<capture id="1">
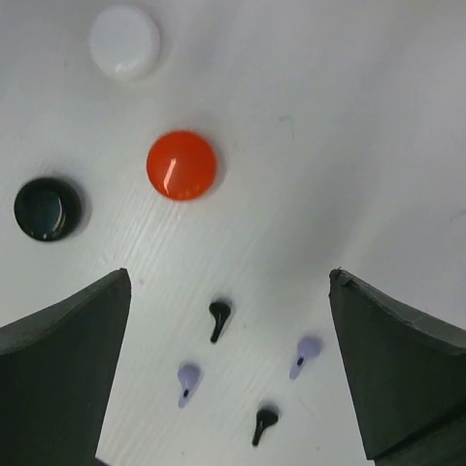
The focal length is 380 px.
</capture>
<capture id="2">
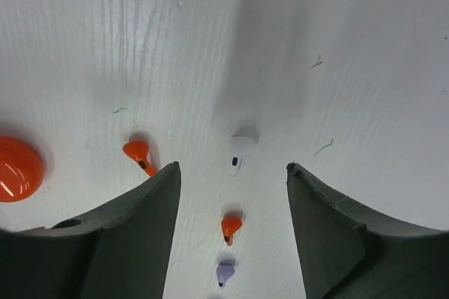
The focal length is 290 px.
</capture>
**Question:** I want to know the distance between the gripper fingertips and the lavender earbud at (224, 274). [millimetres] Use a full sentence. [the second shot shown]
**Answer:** The separation between the fingertips and the lavender earbud at (224, 274) measures 144 mm.

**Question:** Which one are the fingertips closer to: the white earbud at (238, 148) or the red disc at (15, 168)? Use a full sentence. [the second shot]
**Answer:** Comparing distances from the fingertips to the white earbud at (238, 148) and to the red disc at (15, 168), the shorter one belongs to the white earbud.

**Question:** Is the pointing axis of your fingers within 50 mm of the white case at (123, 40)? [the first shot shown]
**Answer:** No

